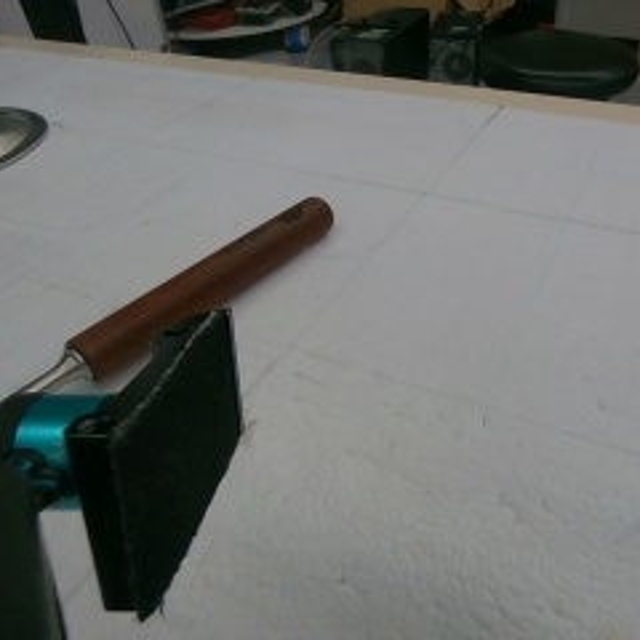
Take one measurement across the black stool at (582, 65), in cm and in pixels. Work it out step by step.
Actual span ~ 29.2 cm
Endpoints: (481, 54), (638, 71)
Apparent span = sqrt((638 - 481)**2 + (71 - 54)**2) = 158 px
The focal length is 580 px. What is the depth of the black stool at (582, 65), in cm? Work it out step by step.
Depth = focal length * actual span / apparent span = 580 * 29.2 / 158 = 107.2 cm
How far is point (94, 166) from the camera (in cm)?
33.9
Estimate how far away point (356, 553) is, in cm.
14.8
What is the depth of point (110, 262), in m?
0.259
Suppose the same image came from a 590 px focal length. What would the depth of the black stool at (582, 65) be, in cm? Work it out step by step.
Depth = focal length * actual span / apparent span = 590 * 29.2 / 158 = 109.0 cm
